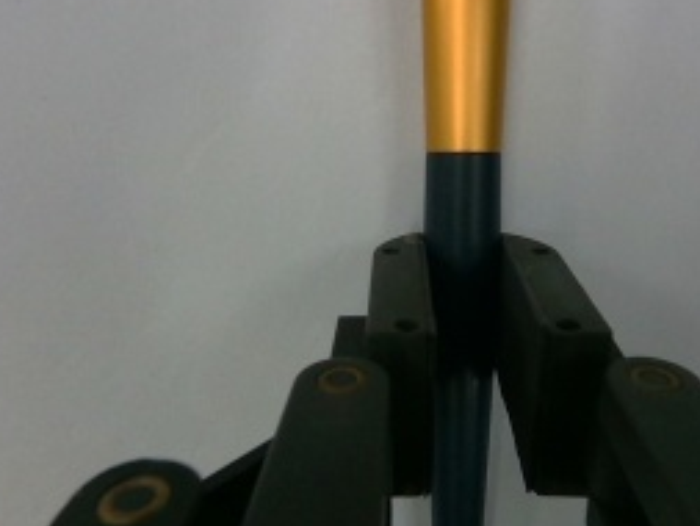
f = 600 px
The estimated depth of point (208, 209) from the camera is 12 cm.
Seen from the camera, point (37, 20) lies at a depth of 12 cm.
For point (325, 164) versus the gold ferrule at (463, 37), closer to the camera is the gold ferrule at (463, 37).
